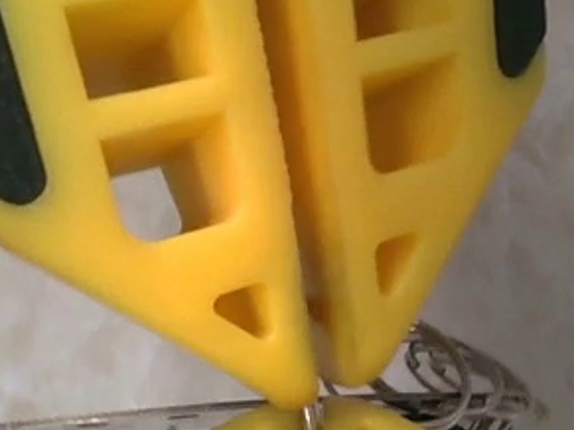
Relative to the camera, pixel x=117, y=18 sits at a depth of 6 cm.
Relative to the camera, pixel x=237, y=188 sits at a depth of 7 cm.
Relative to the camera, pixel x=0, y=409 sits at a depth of 36 cm.
